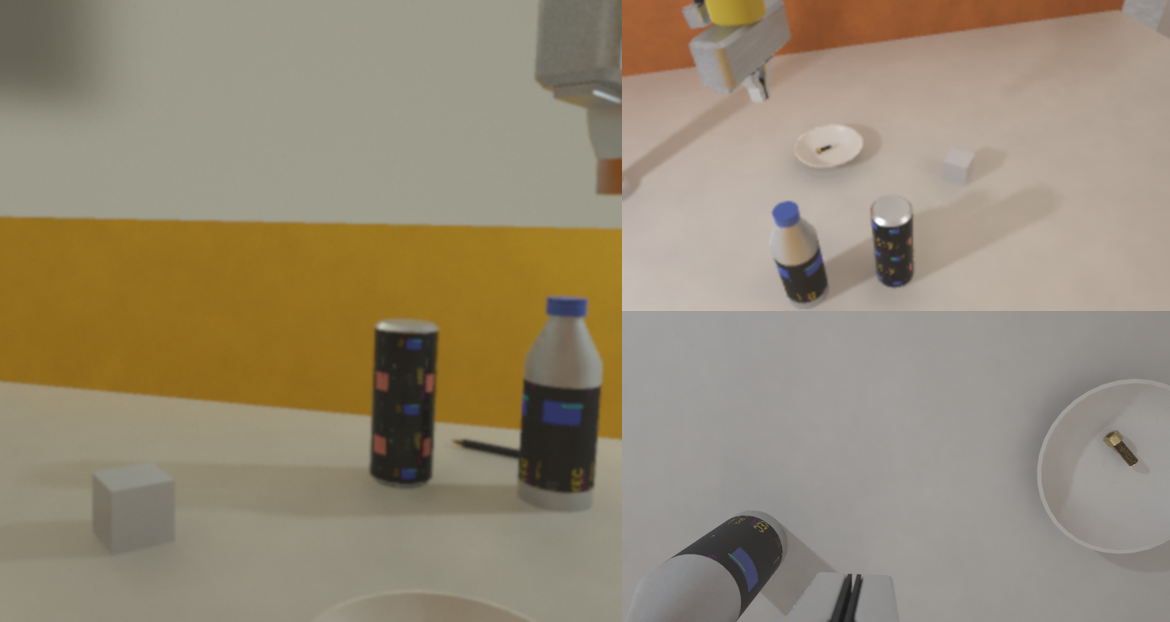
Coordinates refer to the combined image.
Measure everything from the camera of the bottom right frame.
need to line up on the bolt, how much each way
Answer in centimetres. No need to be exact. right: 18 centimeters, then up: 2 centimeters
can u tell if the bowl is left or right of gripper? right
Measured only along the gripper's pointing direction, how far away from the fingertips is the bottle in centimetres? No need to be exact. about 13 centimeters
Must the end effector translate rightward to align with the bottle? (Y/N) N
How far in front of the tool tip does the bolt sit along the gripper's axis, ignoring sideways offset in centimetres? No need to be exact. about 21 centimeters
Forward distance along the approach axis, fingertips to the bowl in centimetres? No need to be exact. about 22 centimeters
